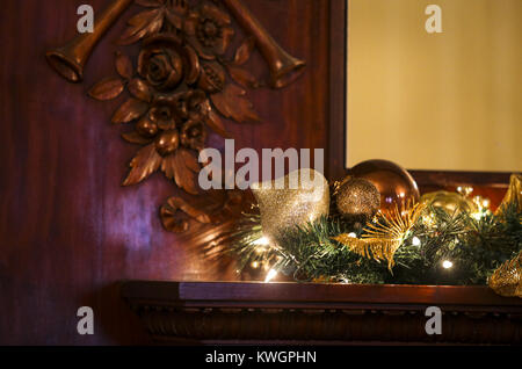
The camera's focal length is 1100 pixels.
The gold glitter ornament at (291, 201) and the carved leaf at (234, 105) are 0.21 m apart.
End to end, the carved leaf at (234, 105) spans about 0.06 m.
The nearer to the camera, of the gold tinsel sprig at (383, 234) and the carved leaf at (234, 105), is the gold tinsel sprig.
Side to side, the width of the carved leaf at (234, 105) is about 0.04 m.
